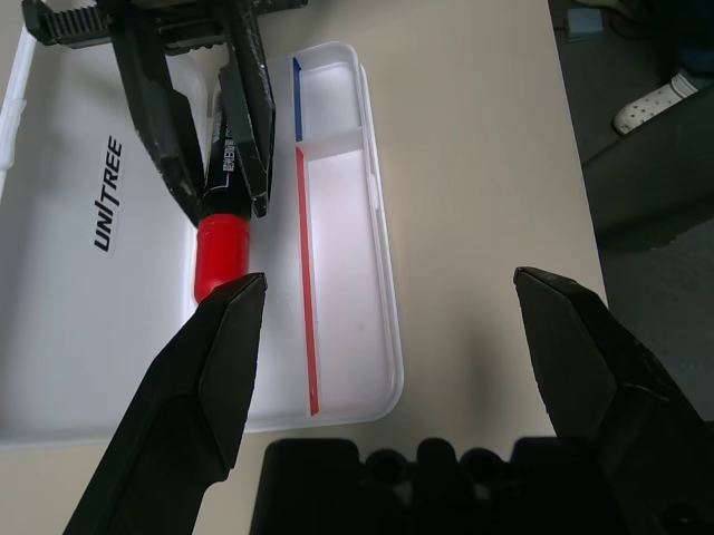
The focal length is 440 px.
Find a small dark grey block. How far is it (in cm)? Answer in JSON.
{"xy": [586, 17], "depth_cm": 104.2}
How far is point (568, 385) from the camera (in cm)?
9.1
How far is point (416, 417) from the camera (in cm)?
17.9
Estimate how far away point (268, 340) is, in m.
0.200
